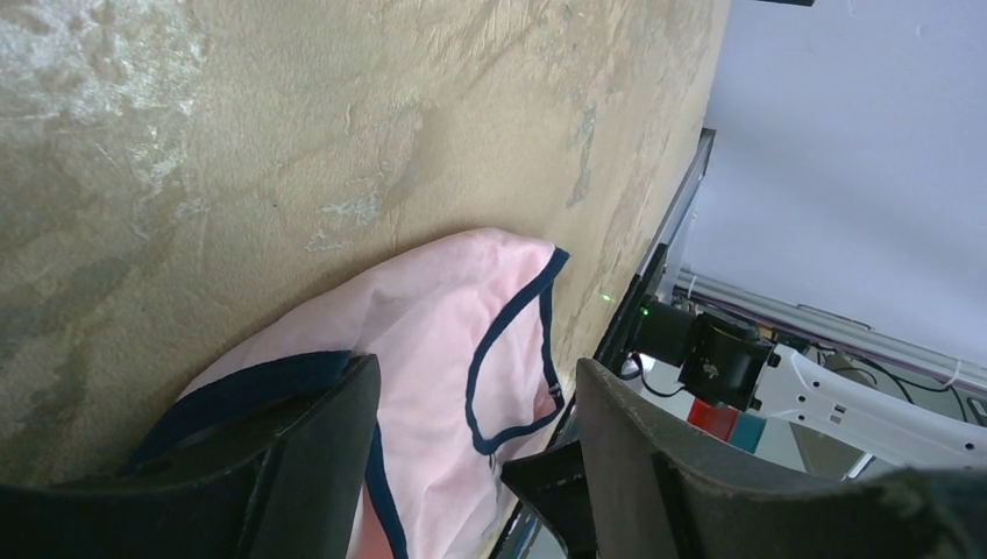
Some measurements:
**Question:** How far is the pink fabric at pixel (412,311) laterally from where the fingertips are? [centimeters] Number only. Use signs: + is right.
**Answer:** -2.0

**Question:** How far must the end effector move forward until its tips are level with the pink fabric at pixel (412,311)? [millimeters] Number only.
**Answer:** 19

